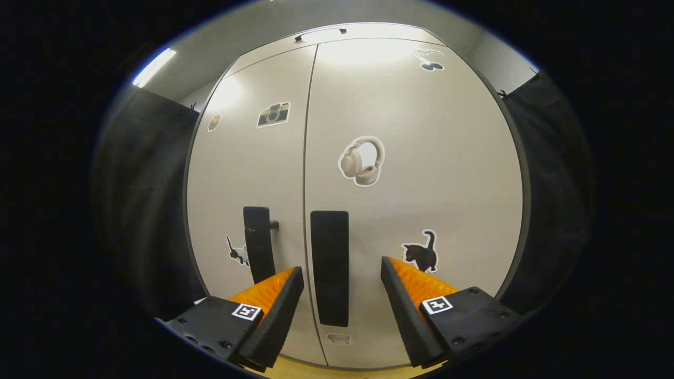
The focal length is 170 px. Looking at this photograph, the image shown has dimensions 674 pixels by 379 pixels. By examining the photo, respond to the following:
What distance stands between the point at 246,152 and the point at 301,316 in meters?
0.261

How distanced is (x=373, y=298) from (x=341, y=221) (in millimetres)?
114

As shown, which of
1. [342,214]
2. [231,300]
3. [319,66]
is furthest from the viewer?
[319,66]

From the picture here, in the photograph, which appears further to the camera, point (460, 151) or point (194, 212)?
point (194, 212)

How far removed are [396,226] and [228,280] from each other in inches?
10.52

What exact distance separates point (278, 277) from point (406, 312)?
0.104 metres

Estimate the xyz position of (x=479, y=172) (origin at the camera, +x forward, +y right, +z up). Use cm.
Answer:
(13.1, 15.0, 2.6)

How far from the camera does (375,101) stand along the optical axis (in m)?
0.161

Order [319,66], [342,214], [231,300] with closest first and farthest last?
[231,300] → [342,214] → [319,66]

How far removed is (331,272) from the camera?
126 mm

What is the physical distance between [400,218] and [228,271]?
25.9 centimetres

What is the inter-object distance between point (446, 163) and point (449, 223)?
68 mm

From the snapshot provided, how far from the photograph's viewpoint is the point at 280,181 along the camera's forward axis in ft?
0.586

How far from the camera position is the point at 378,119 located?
15.9 cm

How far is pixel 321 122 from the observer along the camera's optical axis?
173 mm

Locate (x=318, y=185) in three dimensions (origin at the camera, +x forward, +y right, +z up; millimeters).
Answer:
(169, -20, 10)

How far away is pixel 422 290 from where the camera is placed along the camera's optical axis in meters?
0.083

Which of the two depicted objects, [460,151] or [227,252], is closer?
[460,151]

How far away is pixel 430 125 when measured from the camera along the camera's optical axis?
0.481 feet

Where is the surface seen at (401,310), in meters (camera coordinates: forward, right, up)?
(0.072, 0.038, -0.079)

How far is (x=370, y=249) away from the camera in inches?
6.07

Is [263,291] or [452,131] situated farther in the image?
[452,131]

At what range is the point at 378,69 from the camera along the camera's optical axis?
6.41 inches
